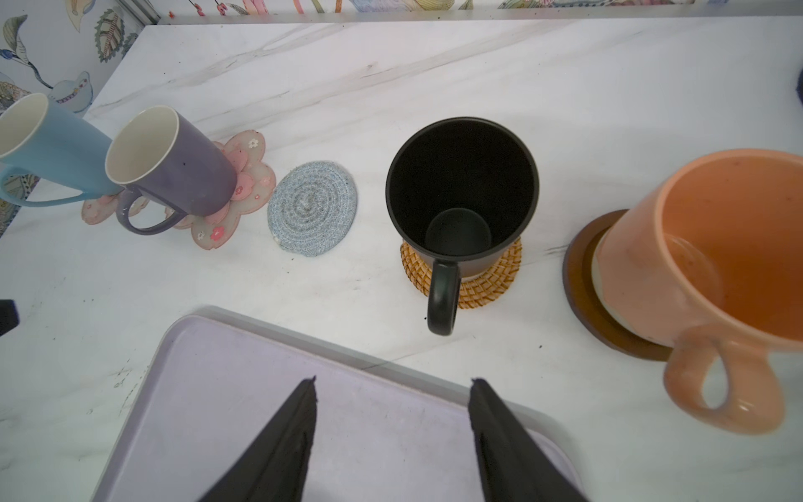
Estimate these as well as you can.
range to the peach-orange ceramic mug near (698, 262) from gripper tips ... 0.247 m
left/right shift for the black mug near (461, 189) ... 0.056 m to the right
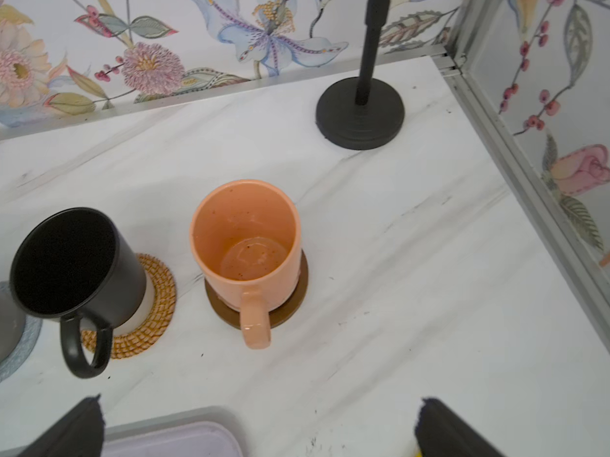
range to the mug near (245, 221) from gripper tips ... 0.233 m
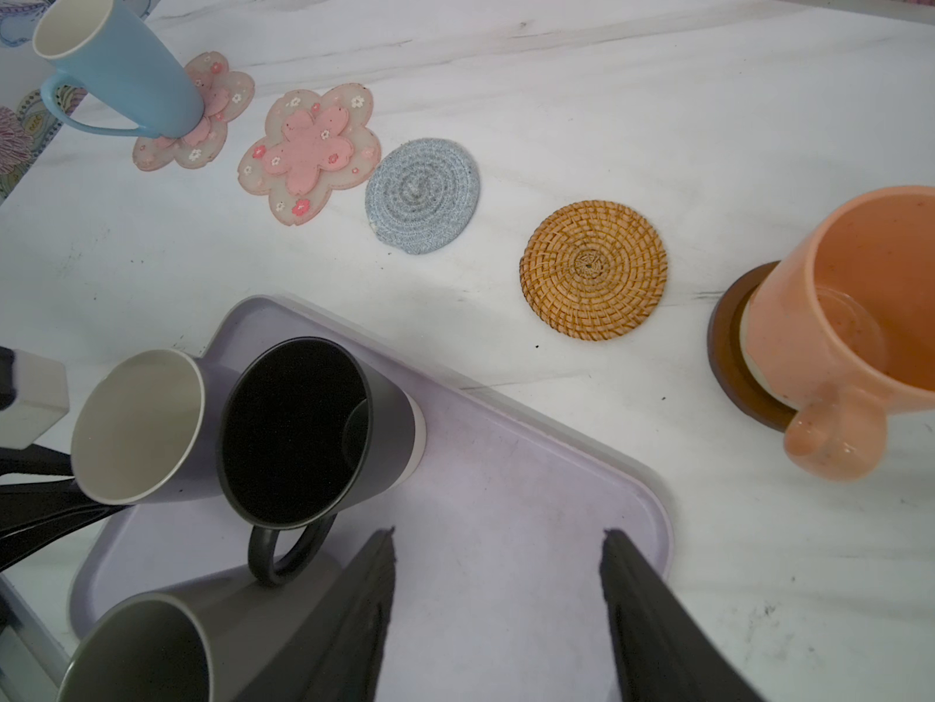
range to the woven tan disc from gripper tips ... 0.240 m
